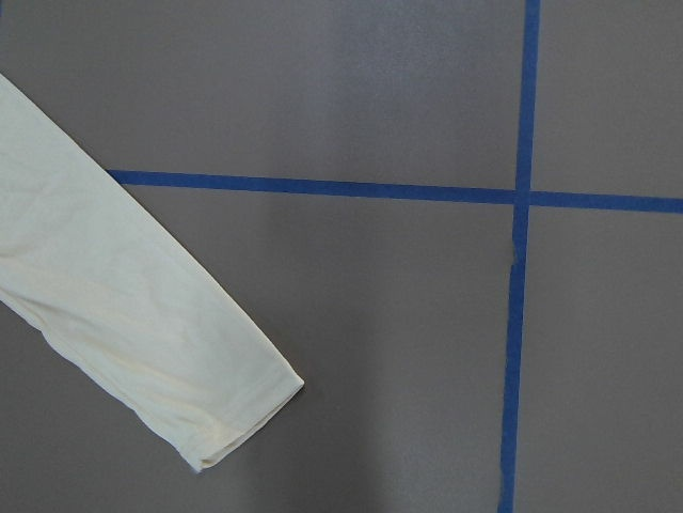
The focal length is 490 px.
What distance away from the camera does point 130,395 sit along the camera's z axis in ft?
1.14

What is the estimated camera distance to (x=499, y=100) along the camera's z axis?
13.34 inches

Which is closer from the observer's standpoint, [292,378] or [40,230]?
[292,378]

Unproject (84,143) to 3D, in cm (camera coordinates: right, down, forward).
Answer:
(-19.1, -8.2, 36.5)

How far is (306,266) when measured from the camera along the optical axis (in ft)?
1.13

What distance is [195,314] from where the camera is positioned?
34.8 cm

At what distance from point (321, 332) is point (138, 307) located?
0.13m

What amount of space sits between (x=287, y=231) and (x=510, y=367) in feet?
0.58

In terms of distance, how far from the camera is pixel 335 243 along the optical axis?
34.4 centimetres

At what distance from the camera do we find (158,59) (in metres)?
0.36

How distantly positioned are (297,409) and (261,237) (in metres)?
0.12

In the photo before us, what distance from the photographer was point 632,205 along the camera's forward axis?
0.33 m

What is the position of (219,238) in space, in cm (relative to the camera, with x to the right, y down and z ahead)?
(-8.8, -1.1, 35.2)

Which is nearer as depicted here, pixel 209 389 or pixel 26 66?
pixel 209 389

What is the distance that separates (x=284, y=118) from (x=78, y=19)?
17.8 cm

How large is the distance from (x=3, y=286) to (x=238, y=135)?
0.681 feet

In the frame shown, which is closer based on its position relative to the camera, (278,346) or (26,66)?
(278,346)

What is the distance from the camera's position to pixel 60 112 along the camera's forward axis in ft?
1.21

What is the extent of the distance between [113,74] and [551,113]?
0.32 meters

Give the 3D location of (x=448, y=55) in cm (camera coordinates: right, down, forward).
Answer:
(7.4, -13.9, 34.4)

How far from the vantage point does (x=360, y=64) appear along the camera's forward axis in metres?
0.35
